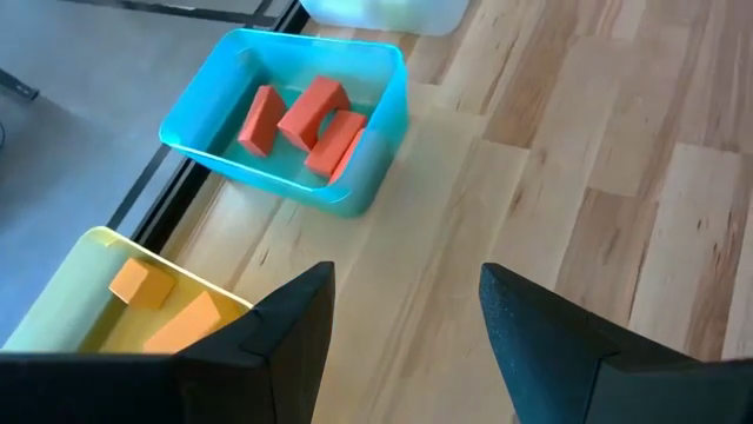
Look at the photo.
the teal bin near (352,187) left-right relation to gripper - left
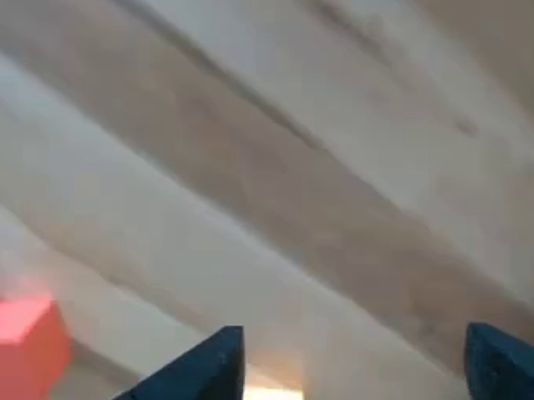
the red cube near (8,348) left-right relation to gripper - left
